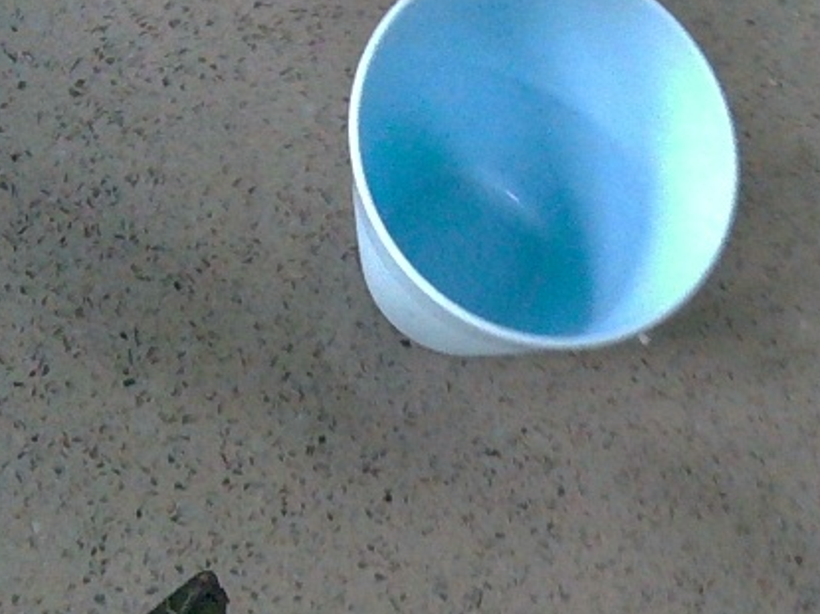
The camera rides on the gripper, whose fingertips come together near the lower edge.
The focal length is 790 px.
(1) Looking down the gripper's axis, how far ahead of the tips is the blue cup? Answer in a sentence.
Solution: Moving straight along its axis, the tool tip reaches the level of the blue cup after 131 mm.
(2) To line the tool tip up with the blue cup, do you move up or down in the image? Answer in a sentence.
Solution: Per the wrist feed, pointing the jaws at the blue cup needs a move up.
